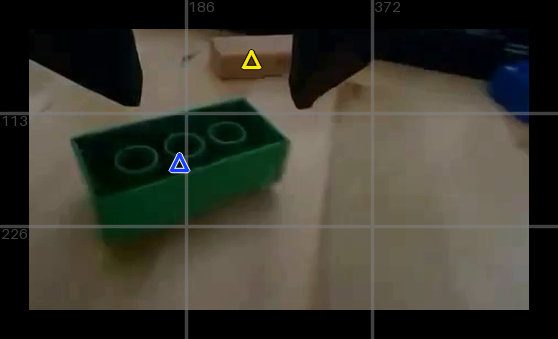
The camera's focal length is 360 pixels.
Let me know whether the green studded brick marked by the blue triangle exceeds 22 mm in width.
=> Yes.
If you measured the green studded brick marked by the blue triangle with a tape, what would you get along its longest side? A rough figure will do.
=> 63 mm.
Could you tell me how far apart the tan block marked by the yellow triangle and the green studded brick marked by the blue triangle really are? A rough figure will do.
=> 107 mm.
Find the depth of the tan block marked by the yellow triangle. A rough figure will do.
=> 202 mm.
